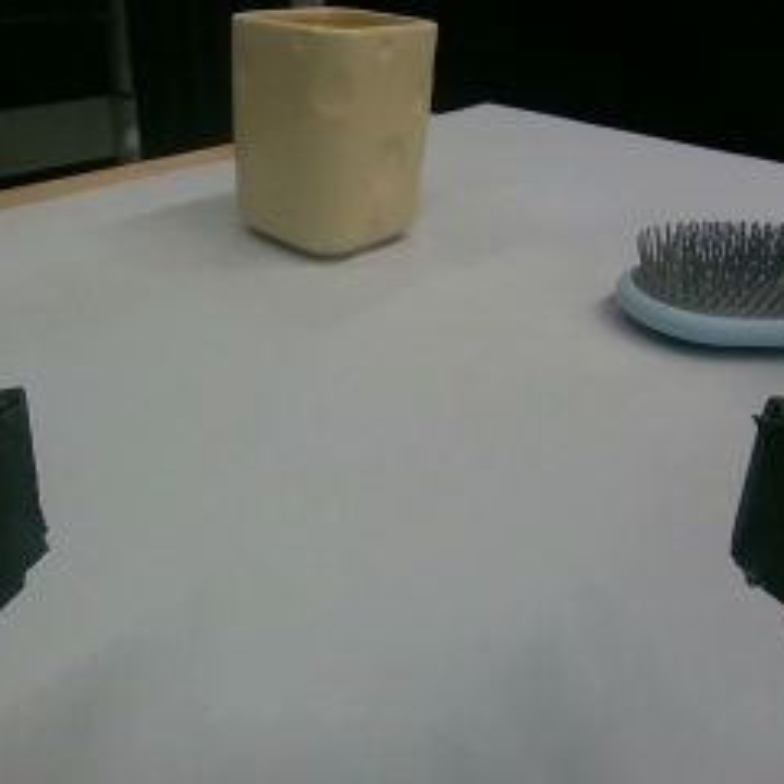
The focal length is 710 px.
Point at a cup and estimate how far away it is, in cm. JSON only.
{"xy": [331, 63], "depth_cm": 32.2}
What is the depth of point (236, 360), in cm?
28.8
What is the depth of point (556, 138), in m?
0.614
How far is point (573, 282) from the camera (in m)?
0.364
